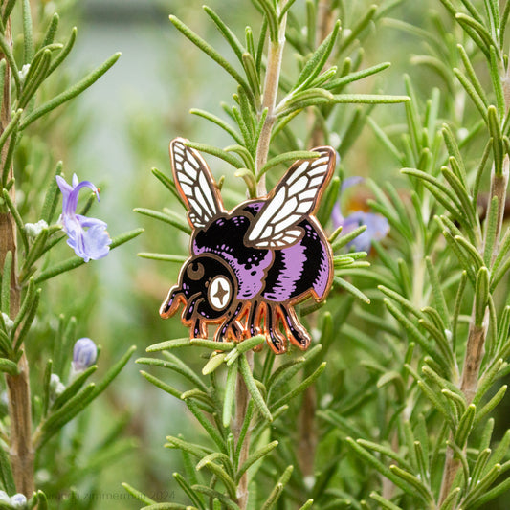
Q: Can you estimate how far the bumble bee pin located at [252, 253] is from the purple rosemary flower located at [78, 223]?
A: 1.4 inches
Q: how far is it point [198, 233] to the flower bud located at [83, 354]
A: 1.6 inches
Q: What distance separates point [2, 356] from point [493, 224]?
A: 3.9 inches
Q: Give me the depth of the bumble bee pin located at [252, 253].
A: 7.7 inches
